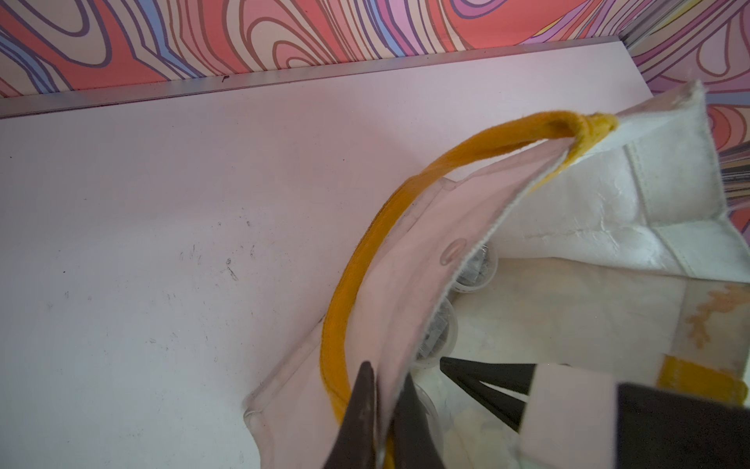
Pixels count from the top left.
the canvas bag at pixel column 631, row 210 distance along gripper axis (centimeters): 10
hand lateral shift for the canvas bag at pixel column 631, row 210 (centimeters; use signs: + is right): 18
